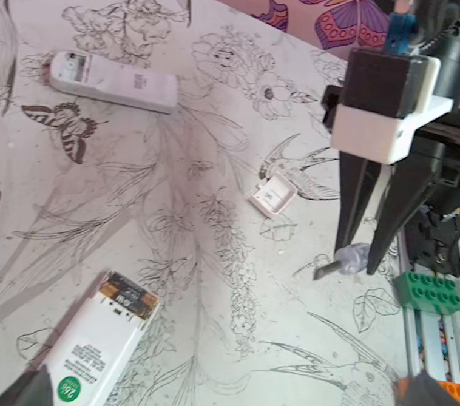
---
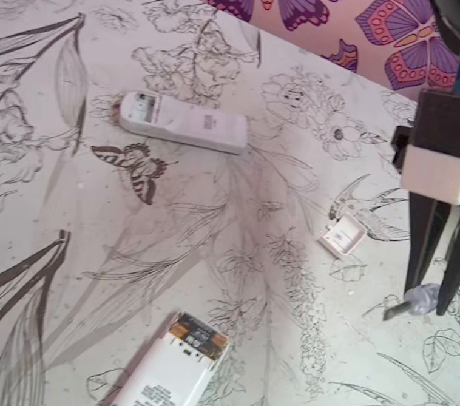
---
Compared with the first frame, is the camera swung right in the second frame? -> no
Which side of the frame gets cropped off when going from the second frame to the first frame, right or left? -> left
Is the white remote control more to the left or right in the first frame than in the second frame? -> left
